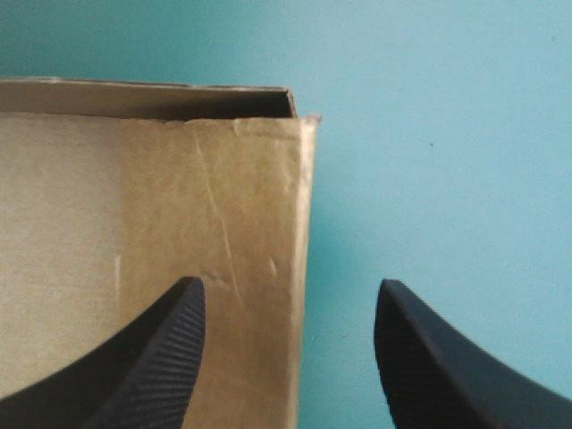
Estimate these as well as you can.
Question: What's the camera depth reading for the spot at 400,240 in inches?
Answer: 9.6 in

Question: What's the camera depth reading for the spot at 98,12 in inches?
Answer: 9.9 in

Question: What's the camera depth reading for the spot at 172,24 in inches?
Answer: 9.8 in

